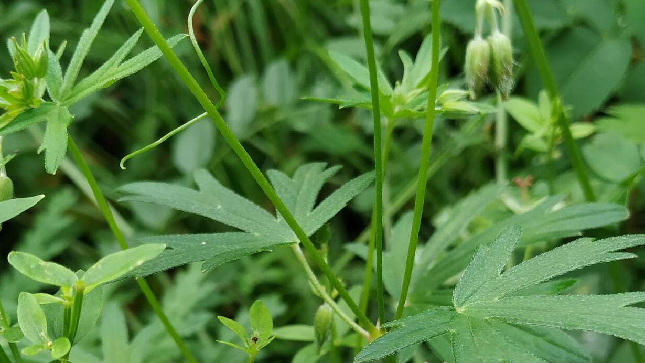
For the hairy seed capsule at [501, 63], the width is 0.005 m.
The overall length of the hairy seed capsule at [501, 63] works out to 0.014 m.
